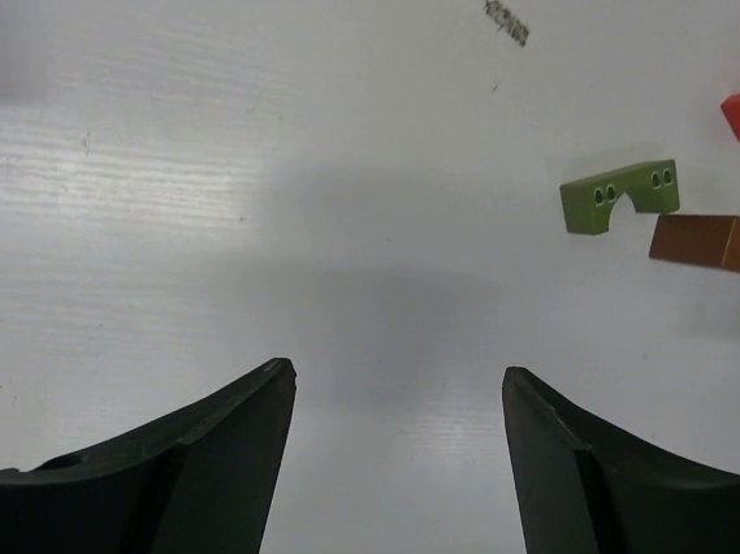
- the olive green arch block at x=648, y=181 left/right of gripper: Right.
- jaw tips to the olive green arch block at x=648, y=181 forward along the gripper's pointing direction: 16.4 centimetres.
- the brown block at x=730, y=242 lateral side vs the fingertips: Right.
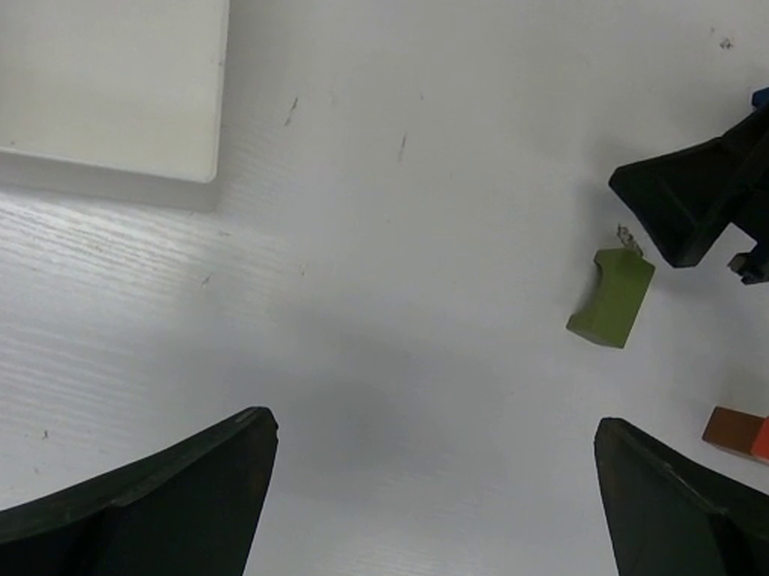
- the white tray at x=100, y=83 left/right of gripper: Left.
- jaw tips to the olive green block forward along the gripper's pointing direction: 18.1 centimetres.
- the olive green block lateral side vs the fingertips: Right.
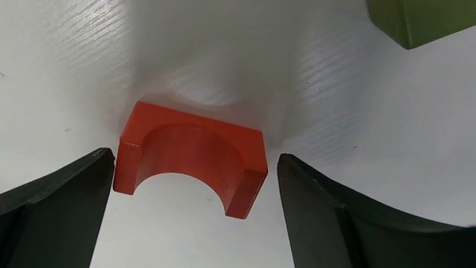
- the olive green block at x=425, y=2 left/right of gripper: Right.
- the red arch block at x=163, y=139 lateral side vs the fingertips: Left.
